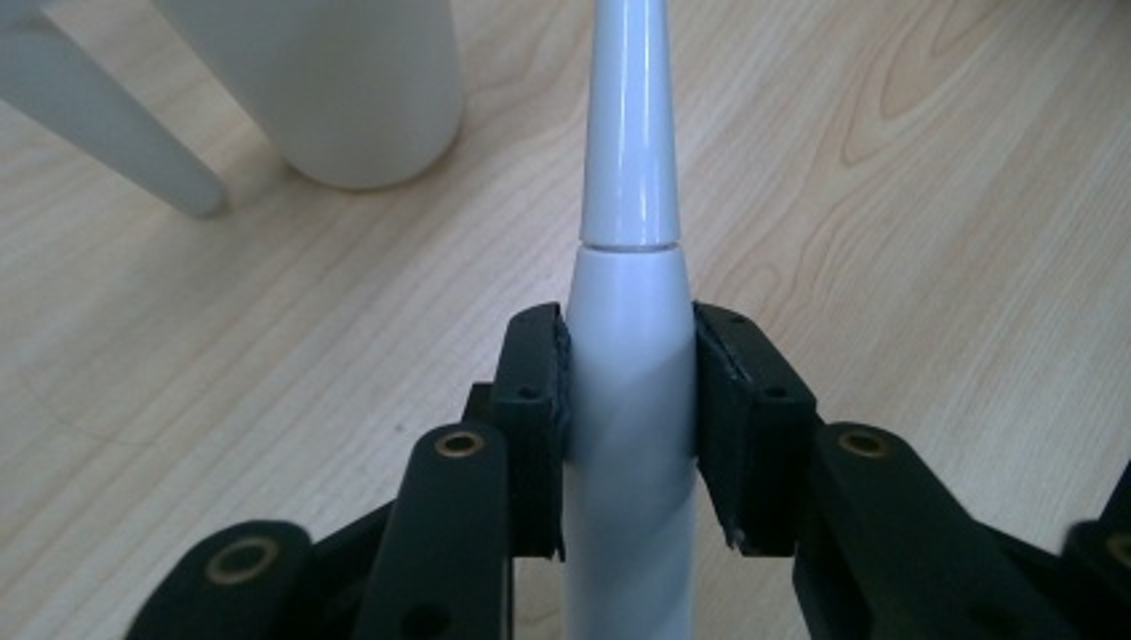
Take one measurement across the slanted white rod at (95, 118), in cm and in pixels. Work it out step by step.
True span ≈ 1.9 cm
Edge pixels: (73, 143), (124, 88)
Apparent span = √((124 - 73)² + (143 - 88)²) = 75 px
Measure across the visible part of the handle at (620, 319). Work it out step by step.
True span ≈ 2.0 cm
Edge pixels: (566, 319), (692, 319)
Apparent span = 692 - 566 = 126 px
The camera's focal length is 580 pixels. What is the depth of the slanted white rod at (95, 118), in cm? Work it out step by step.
Distance from the camera = focal length · true span / apparent span = 580 · 1.9 / 75 = 14.7 cm
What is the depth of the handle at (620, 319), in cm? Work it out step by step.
Distance from the camera = focal length · true span / apparent span = 580 · 2.0 / 126 = 9.2 cm
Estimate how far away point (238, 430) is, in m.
0.18
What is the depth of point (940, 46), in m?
0.24
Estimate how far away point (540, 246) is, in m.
0.20
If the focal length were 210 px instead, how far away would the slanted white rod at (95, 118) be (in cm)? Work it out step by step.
Distance from the camera = focal length · true span / apparent span = 210 · 1.9 / 75 = 5.3 cm
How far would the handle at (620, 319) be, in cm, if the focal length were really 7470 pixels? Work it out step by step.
Distance from the camera = focal length · true span / apparent span = 7470 · 2.0 / 126 = 118.6 cm
